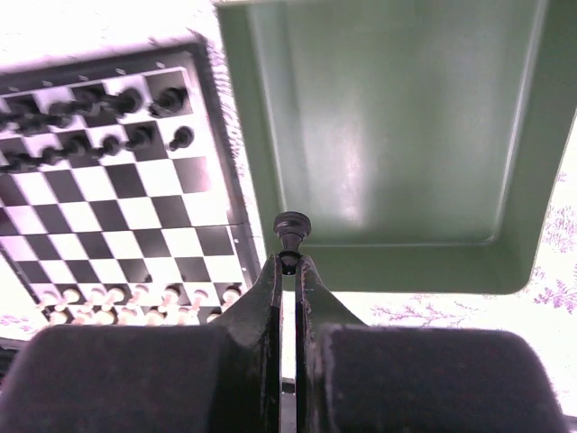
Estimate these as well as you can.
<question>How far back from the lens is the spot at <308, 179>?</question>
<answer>11.3 inches</answer>
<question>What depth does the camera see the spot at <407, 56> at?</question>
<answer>9.0 inches</answer>
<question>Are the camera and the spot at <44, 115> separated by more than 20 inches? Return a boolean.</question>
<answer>False</answer>
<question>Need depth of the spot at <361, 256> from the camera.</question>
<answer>11.8 inches</answer>
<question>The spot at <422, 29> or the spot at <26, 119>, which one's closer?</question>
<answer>The spot at <422, 29></answer>
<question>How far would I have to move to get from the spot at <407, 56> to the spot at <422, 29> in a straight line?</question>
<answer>0.7 inches</answer>
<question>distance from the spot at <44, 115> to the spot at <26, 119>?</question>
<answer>0.7 inches</answer>
